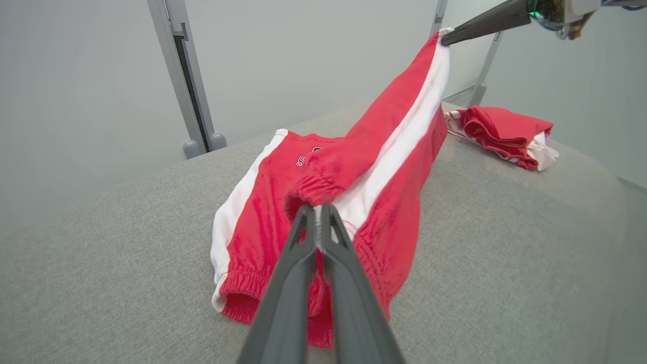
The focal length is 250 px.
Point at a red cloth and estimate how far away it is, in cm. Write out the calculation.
Pixel: (504, 130)
Opposite edges: (460, 115), (530, 142)
Span in pixels = sqrt((530 - 460)^2 + (142 - 115)^2) = 75 px
Physical span ≈ 10.9 cm
Depth = focal length * physical span / span in pixels = 250 * 10.9 / 75 = 36.3 cm
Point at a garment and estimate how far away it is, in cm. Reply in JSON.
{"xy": [360, 171], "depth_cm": 13.8}
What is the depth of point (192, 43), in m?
0.542
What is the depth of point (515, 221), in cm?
27.6
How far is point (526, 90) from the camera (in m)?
0.963
